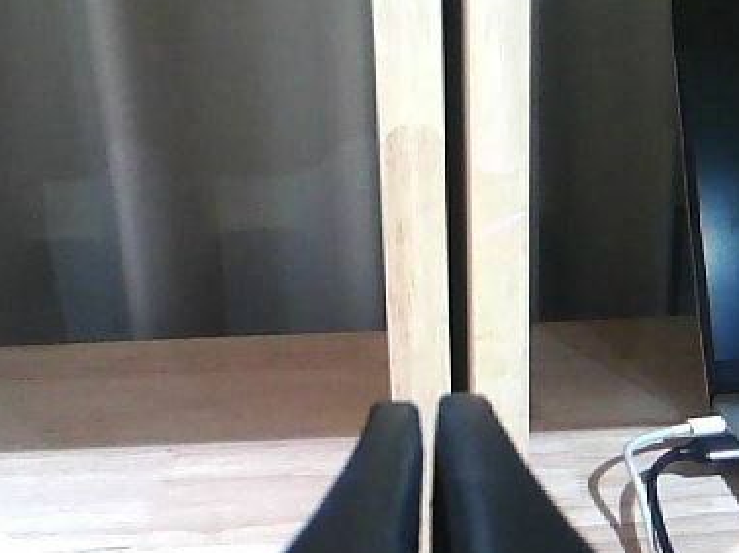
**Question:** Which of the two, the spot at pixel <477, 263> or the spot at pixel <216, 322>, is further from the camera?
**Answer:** The spot at pixel <216, 322>

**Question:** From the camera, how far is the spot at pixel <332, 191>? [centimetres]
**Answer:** 65.1 centimeters

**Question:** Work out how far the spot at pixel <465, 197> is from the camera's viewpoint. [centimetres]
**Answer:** 27.7 centimeters

